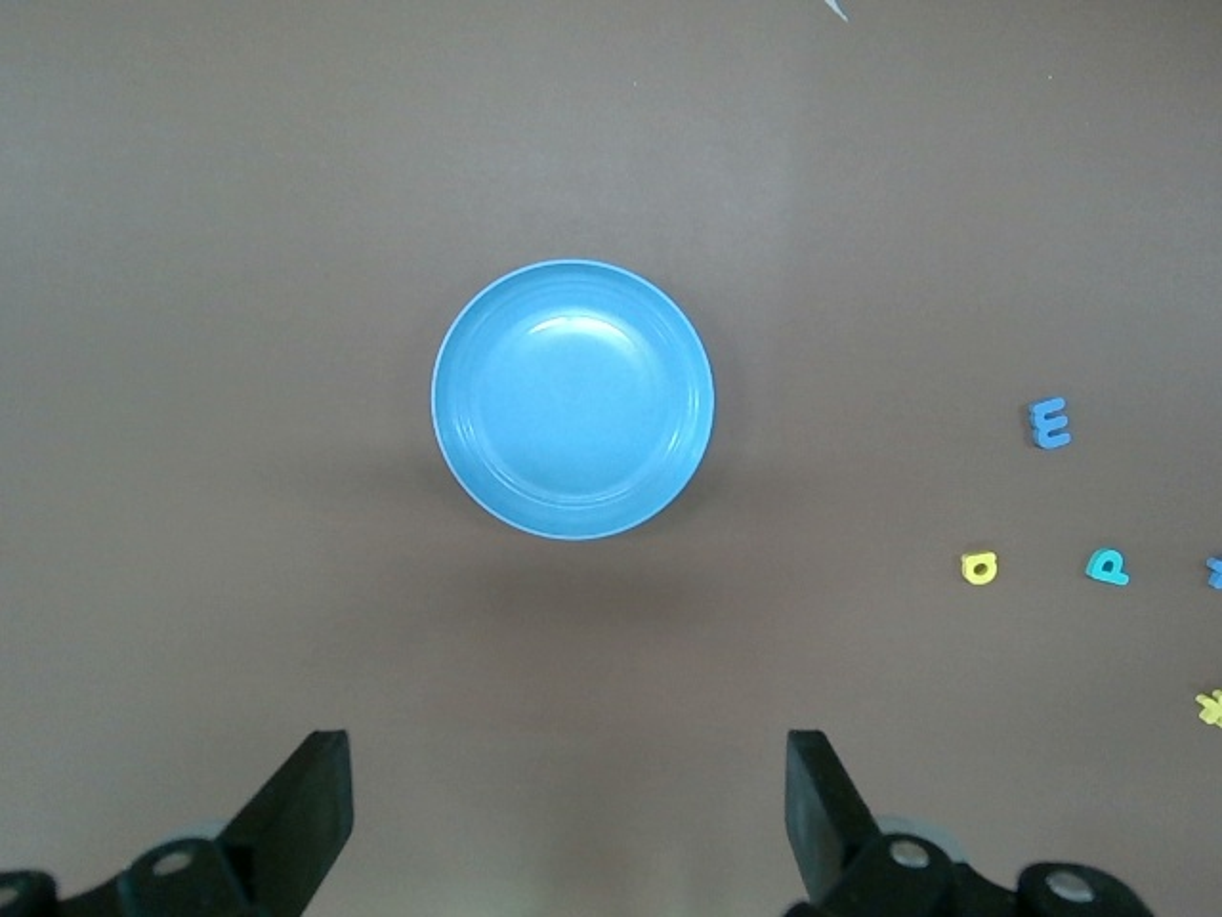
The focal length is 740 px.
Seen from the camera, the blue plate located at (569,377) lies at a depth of 53.1 cm.
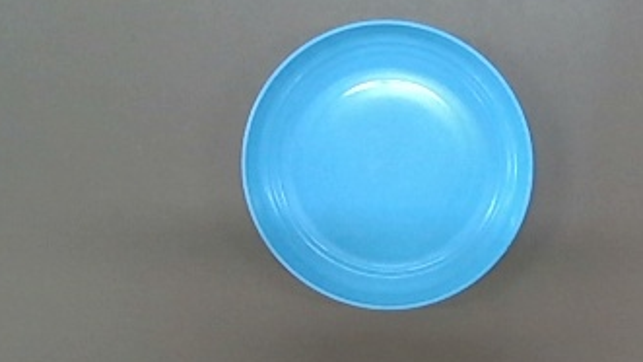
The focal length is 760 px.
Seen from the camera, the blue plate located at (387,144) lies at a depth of 52.4 cm.
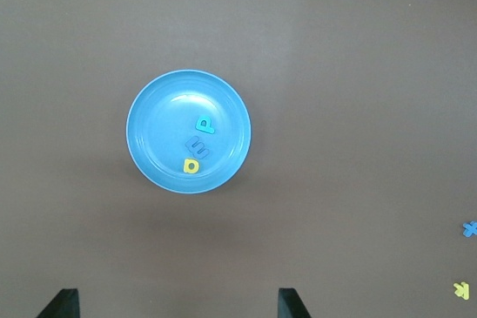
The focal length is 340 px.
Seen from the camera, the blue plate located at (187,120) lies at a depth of 54.8 cm.
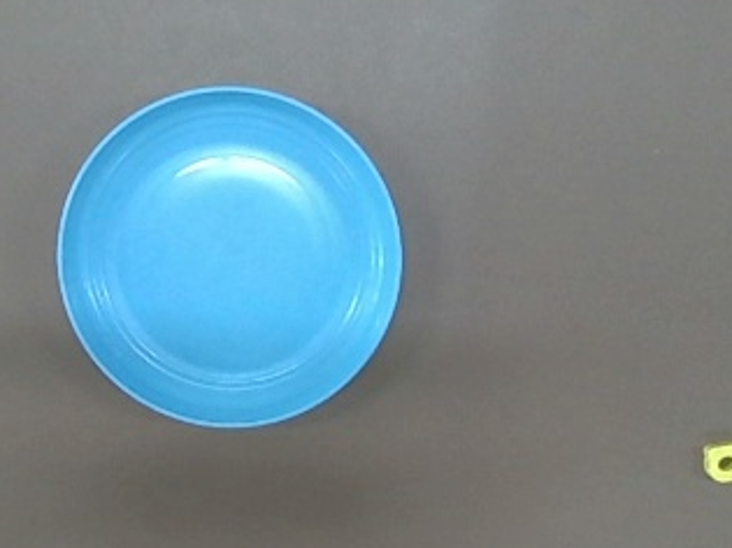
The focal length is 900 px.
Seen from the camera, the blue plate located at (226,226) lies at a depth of 53.0 cm.
